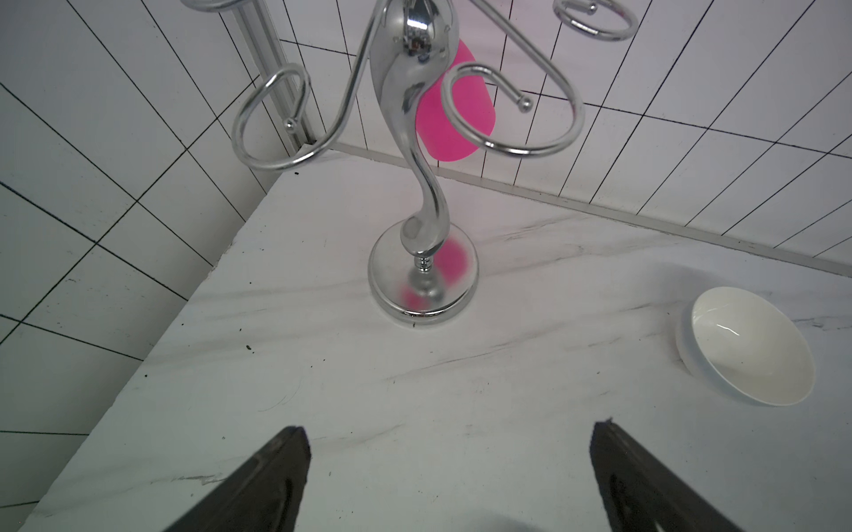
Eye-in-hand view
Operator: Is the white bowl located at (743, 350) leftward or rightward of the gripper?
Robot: right
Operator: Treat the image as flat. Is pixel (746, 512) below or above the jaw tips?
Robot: below
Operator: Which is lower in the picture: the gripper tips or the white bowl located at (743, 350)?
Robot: the gripper tips
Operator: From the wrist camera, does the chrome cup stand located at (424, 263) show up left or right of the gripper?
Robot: left
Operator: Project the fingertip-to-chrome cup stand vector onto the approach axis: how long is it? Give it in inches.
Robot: 10.5 inches
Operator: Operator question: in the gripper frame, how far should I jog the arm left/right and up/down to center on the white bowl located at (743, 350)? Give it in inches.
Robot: right: 14.1 inches / down: 6.0 inches
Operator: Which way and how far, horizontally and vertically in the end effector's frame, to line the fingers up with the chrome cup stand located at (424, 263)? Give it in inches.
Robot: left: 0.7 inches / down: 2.9 inches
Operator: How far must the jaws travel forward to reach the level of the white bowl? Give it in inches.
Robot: 8.2 inches
